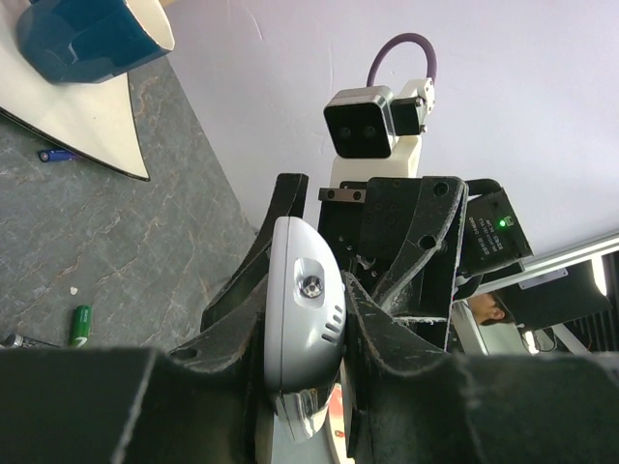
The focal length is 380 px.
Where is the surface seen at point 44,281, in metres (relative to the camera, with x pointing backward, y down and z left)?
(-0.280, 0.037, 0.202)

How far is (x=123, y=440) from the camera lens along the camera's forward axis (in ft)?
0.11

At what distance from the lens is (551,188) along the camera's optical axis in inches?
30.50

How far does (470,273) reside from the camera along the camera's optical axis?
28.0 centimetres

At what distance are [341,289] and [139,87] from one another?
55.3cm

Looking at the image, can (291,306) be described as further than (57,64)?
No

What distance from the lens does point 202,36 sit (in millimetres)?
681

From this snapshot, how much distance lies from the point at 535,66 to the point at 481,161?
19.0 centimetres

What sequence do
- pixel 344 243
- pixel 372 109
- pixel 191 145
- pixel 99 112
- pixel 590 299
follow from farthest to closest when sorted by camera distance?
pixel 590 299 → pixel 191 145 → pixel 99 112 → pixel 344 243 → pixel 372 109

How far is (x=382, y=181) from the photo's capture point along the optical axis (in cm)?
23.5

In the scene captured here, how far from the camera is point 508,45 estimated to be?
26.52 inches

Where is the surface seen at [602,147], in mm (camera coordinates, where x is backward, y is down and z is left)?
(-735, -168, -562)

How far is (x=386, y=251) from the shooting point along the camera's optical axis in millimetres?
228

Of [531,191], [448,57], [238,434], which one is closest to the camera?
[238,434]

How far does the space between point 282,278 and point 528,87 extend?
785mm

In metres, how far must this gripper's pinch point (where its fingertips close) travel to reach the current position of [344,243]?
0.11

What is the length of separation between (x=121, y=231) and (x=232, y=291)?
238mm

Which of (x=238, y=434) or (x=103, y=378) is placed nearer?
(x=103, y=378)

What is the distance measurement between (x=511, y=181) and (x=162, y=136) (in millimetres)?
664

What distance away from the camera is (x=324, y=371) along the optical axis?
0.09m

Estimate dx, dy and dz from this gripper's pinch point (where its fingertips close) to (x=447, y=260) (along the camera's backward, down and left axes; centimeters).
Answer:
(-5.5, -0.5, -7.3)

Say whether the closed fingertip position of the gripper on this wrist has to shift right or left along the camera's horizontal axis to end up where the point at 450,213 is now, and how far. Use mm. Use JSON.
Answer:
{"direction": "right", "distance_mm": 72}

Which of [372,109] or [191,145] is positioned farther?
[191,145]

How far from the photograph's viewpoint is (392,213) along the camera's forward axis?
22.9 cm

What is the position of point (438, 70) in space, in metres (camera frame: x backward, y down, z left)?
(-0.695, -0.301, -0.227)

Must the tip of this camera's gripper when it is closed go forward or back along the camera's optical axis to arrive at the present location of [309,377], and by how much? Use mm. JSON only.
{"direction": "back", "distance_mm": 65}

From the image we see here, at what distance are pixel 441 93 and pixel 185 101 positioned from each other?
1.549 feet
